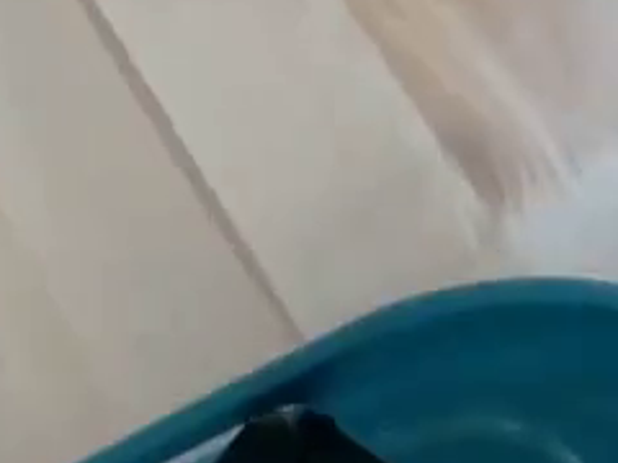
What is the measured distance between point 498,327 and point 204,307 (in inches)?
2.37

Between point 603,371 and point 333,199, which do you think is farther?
point 333,199

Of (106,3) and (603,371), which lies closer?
(603,371)

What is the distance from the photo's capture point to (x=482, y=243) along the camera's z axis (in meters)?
0.167

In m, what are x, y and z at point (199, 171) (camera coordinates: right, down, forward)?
(-0.024, -0.013, 0.179)

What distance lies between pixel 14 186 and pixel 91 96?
2.7 cm

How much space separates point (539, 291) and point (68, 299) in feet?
0.317

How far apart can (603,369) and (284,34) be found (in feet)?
0.298

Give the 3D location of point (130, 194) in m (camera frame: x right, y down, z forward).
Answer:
(-0.039, -0.008, 0.180)

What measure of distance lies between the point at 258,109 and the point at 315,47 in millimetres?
17

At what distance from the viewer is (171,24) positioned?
0.184 m

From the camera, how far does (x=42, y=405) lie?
0.177m

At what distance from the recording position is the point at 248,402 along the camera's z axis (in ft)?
0.439

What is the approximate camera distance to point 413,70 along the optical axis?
0.174 m

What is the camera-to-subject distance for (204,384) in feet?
0.563

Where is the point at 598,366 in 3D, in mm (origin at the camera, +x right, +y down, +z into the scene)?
(50, 24, 151)

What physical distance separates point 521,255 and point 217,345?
0.205 feet

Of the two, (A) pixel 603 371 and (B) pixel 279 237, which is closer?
(A) pixel 603 371

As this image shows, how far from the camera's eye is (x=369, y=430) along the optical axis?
151 mm

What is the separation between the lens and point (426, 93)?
173 millimetres

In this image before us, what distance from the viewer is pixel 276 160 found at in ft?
0.578
